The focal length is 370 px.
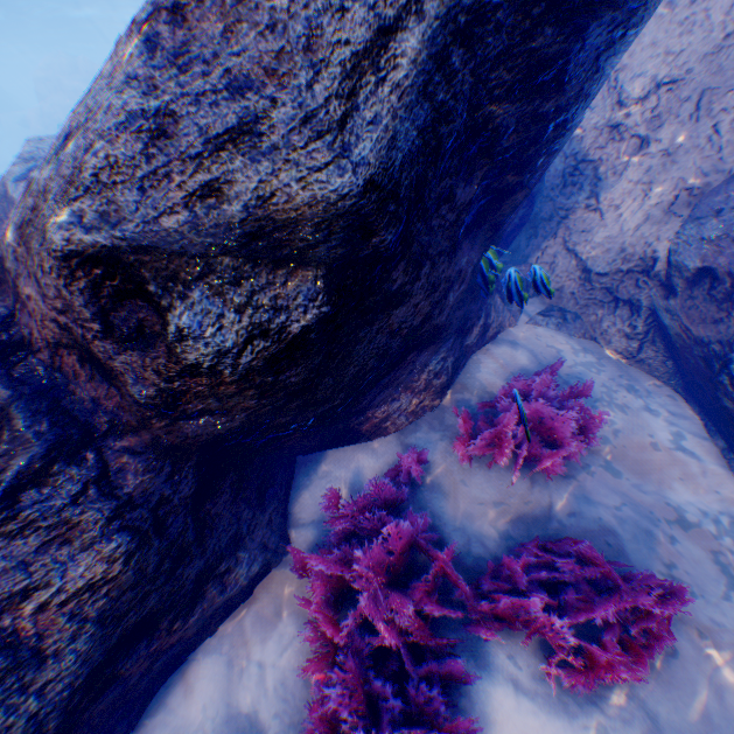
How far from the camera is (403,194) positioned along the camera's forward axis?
2104 mm

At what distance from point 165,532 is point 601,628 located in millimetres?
3236

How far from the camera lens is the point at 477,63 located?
2.14 metres

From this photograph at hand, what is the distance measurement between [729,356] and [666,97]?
10.6 ft

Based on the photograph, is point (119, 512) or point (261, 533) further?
point (261, 533)

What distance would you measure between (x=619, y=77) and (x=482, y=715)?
678 centimetres

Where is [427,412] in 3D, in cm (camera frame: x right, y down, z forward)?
(69, 52, 427)

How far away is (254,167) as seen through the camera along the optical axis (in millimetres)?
1736

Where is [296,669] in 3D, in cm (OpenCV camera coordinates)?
(-55, 240, 298)

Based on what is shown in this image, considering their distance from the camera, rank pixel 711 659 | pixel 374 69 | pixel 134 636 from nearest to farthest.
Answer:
pixel 374 69, pixel 134 636, pixel 711 659

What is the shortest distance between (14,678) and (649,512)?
16.3ft

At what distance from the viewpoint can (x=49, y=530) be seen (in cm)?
222

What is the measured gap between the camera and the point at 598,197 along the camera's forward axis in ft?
16.6

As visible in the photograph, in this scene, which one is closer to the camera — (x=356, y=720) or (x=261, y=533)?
(x=356, y=720)

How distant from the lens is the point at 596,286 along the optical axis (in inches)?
206

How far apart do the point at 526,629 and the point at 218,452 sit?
265 cm

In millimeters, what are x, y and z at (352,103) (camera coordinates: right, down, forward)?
(-64, -1203, 1697)

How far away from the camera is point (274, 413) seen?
2.81 metres

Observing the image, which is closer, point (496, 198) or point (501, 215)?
point (496, 198)

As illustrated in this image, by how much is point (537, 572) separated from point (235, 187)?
317 cm

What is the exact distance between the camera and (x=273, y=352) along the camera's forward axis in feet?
6.41

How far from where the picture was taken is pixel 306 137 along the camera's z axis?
1.72m

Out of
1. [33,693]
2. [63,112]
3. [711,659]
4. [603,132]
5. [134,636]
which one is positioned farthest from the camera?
[63,112]
